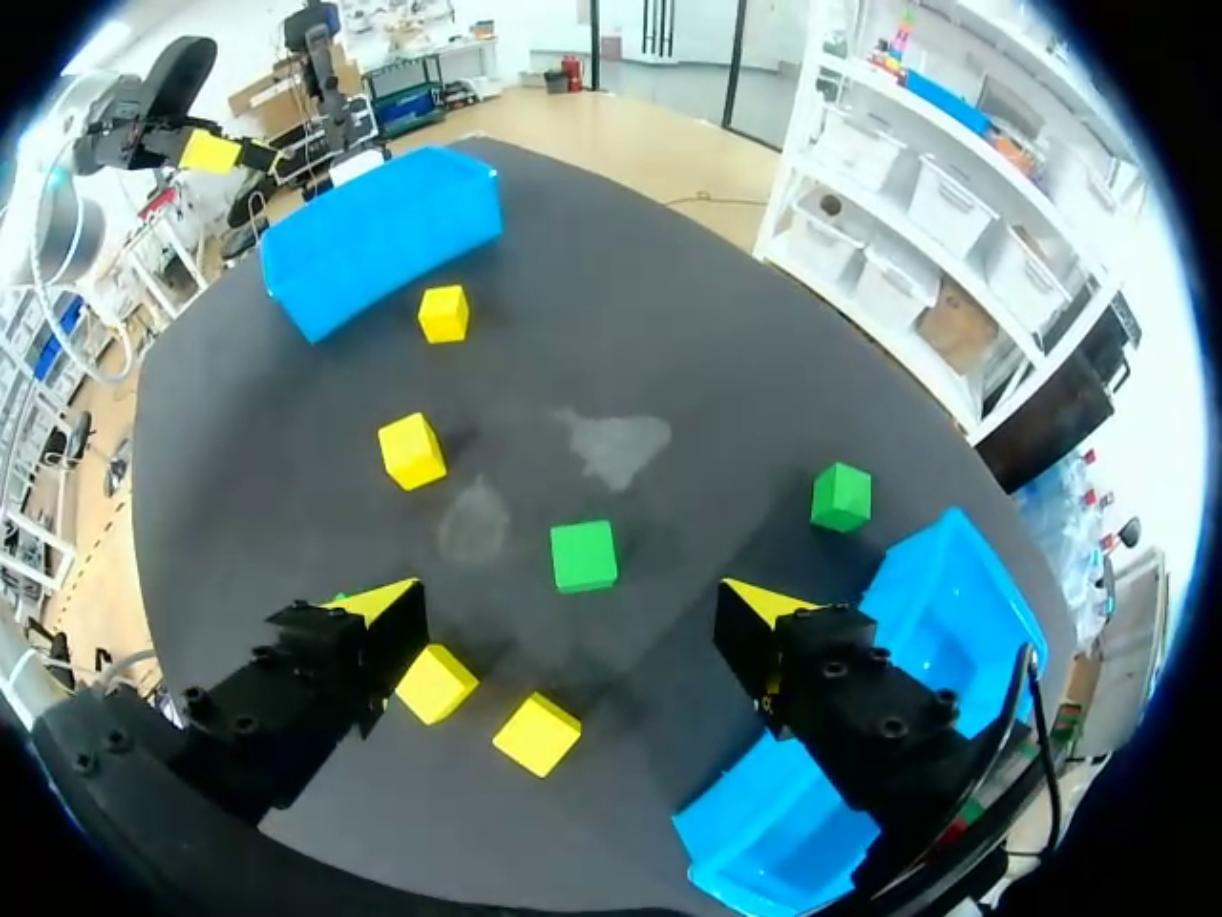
<question>What would you say the width of the green cube located at 583,549 is, in inches? Just the number.</question>
<answer>1.2</answer>
<question>Distance of the deeper yellow cube located at 443,306 relative to the green cube located at 583,549, in inches? Just the number.</question>
<answer>7.9</answer>
<question>For the green cube located at 583,549 and the deeper yellow cube located at 443,306, which is farther from the camera?</question>
<answer>deeper yellow cube</answer>
